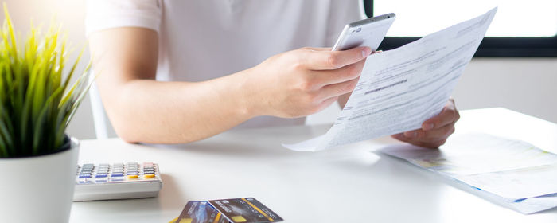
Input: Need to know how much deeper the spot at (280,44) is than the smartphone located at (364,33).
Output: 63.9cm.
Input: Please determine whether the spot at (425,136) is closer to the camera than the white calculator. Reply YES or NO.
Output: NO.
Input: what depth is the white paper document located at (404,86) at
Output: 112.4cm.
